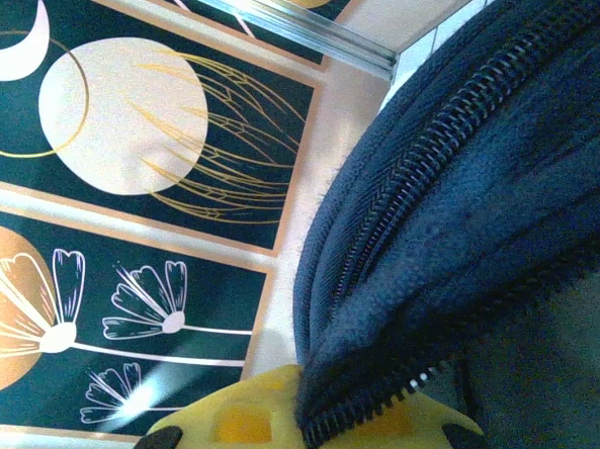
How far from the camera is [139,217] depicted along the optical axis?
2.110 ft

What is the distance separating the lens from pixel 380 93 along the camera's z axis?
2.558ft

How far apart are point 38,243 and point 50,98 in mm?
220

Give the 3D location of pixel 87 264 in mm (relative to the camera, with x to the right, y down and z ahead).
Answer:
(-332, 62, 618)

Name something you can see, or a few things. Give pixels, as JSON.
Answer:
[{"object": "zipper", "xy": [415, 163]}]

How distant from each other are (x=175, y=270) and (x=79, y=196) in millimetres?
186

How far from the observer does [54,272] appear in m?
0.603

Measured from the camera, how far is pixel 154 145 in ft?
2.137

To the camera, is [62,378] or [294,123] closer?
[62,378]

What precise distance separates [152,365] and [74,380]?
0.380ft

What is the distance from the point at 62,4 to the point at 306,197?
485mm

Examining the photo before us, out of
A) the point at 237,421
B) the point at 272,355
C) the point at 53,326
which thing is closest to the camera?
the point at 237,421

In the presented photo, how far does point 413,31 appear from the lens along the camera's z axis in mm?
674

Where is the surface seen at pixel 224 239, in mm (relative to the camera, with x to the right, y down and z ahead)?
(-130, 25, 686)

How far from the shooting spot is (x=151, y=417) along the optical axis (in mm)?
645

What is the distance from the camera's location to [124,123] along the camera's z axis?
2.091ft

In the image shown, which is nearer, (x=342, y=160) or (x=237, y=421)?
(x=237, y=421)

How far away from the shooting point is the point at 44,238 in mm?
600
